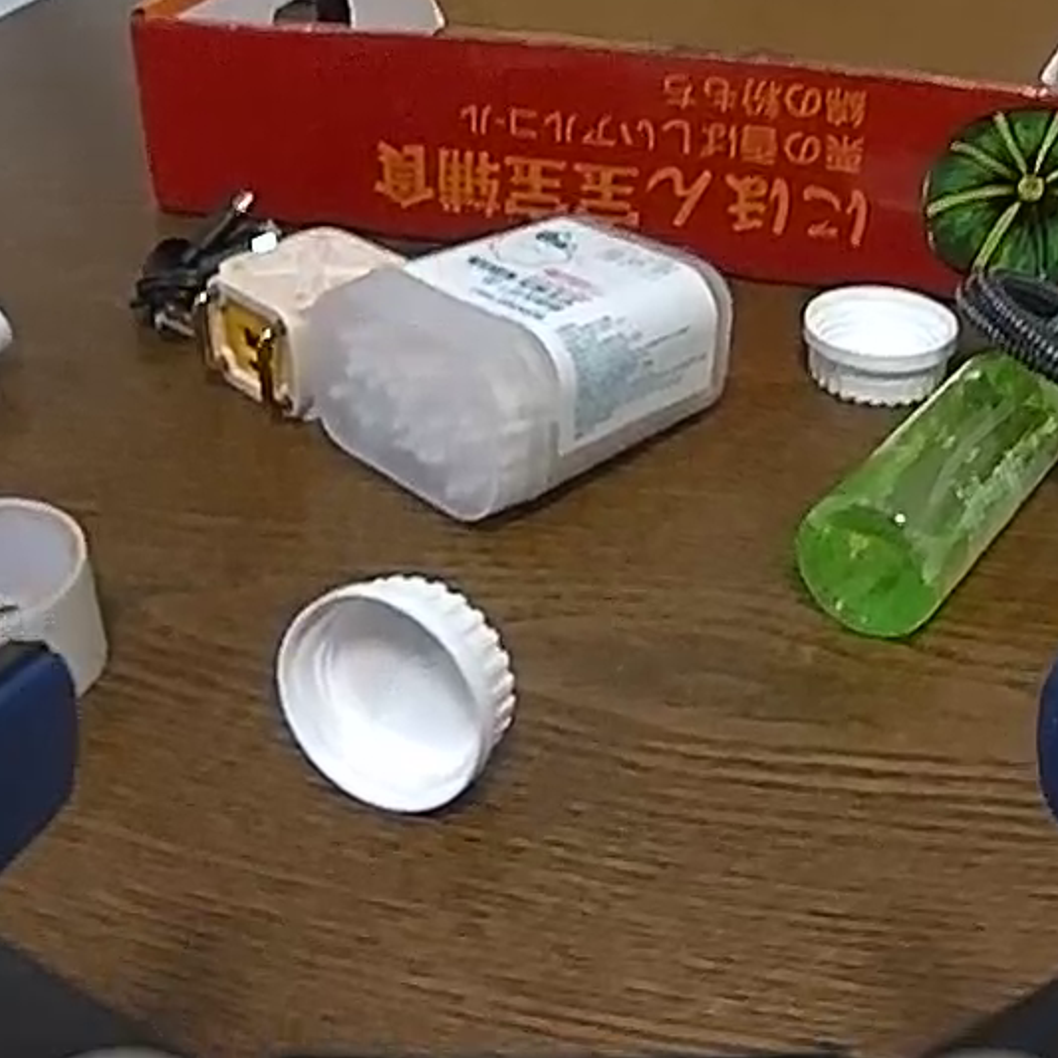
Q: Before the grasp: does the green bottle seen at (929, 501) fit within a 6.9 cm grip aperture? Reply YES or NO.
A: YES
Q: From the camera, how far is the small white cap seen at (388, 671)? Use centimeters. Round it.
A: 26
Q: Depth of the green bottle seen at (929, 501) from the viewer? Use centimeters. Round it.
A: 29
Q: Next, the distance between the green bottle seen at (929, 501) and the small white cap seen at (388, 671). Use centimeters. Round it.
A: 11
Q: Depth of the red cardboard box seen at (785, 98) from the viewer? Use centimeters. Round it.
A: 42
